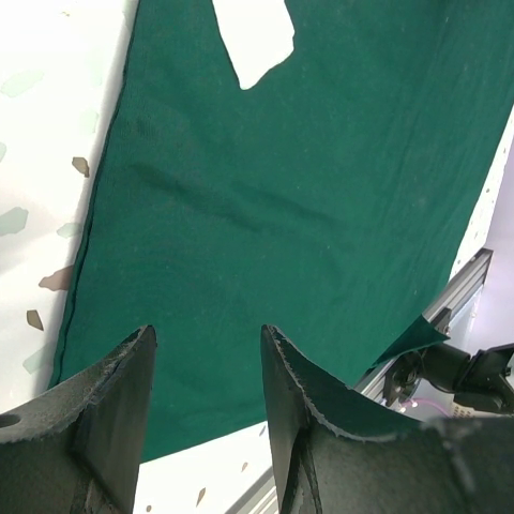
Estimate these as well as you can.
### The cloth located at (x=302, y=202), left of the hand or right of it?
right

### distance camera the cloth located at (x=302, y=202)
29.1 cm

